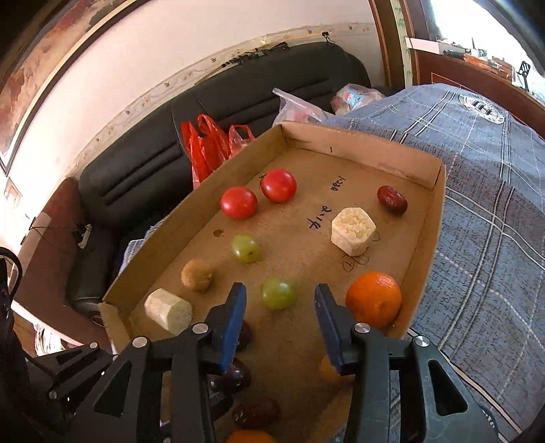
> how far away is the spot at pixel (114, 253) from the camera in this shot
Approx. 97.3cm
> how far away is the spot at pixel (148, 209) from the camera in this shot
Approx. 100.6cm
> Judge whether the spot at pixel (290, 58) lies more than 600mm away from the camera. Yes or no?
Yes
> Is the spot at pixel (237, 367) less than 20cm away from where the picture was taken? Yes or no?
Yes
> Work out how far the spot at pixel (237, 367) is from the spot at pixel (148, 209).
Approx. 115.5cm
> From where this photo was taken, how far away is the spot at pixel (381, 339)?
Approx. 6.8cm
